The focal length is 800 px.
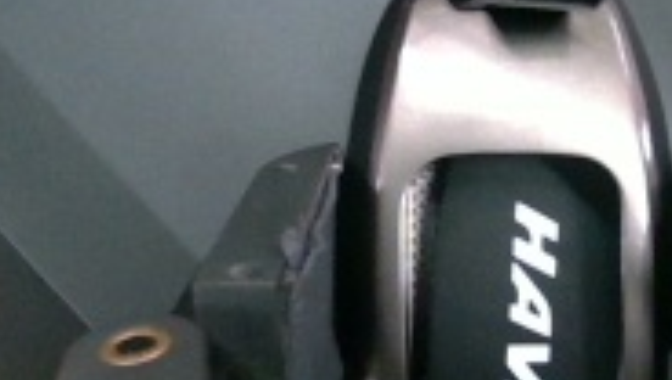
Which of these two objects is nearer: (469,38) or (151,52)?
(469,38)

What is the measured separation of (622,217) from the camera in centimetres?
8.0

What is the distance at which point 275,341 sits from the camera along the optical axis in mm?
68

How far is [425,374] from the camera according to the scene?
8.3cm

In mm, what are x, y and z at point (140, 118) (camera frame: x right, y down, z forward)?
(-27, -10, 117)

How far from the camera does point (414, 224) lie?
8.3 cm

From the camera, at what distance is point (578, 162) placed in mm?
81

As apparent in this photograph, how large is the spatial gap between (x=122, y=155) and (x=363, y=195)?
0.152 feet

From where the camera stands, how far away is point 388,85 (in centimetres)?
8.6

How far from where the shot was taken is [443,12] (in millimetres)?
87

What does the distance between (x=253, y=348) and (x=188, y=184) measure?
0.166 ft

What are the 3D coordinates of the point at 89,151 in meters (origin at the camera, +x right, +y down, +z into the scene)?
(-0.034, -0.006, 0.118)

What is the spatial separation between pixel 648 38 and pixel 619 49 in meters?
0.030

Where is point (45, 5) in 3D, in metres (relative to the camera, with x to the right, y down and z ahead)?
(-0.041, -0.027, 0.120)

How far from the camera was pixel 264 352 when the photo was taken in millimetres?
69

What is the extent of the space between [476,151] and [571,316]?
2.0cm

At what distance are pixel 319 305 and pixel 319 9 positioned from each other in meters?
0.052

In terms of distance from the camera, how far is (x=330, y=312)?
8.4 cm

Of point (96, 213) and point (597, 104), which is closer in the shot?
point (597, 104)

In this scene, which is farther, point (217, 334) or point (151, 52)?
point (151, 52)
